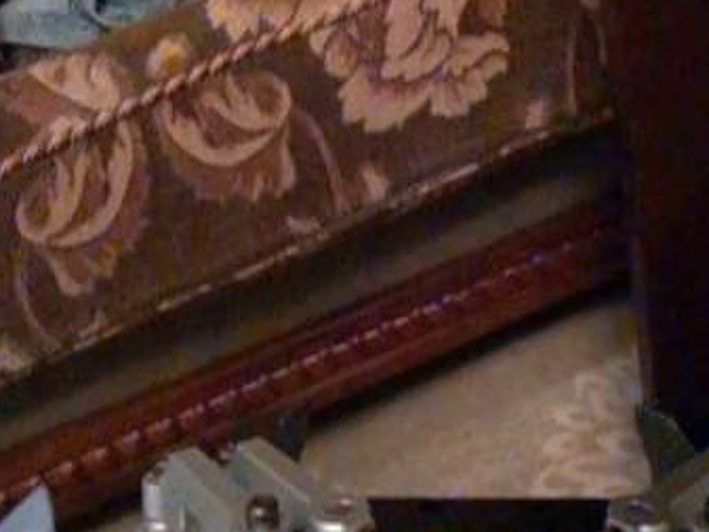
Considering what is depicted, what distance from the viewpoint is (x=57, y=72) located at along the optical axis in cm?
72.5

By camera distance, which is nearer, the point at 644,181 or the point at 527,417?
the point at 644,181

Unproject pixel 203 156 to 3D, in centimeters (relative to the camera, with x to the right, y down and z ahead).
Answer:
(-15.1, -8.4, 70.9)

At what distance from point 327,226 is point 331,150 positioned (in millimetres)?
61

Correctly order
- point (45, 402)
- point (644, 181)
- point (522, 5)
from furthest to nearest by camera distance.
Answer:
point (45, 402), point (522, 5), point (644, 181)

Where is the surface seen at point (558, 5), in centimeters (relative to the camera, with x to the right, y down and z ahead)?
(21.9, -21.0, 70.3)

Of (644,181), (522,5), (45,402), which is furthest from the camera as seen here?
(45,402)

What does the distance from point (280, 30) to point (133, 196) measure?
0.636 feet

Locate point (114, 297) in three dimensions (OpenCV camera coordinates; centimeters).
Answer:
(-24.2, 2.2, 73.3)

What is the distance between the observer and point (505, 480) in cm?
81.4

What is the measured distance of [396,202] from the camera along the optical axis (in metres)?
0.73

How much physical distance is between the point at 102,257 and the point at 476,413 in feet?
1.59

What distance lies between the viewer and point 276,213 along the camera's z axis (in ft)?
2.37

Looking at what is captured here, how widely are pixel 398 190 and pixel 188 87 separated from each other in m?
0.23

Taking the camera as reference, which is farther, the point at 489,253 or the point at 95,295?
the point at 489,253

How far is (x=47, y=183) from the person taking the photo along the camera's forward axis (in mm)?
707

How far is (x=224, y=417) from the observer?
88.0 cm

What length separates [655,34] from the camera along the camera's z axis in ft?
1.32

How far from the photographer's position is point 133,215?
716mm

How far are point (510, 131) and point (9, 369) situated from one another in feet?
1.81

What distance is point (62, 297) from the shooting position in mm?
728

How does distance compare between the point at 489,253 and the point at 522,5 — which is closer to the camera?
the point at 522,5

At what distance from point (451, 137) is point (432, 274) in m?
0.19
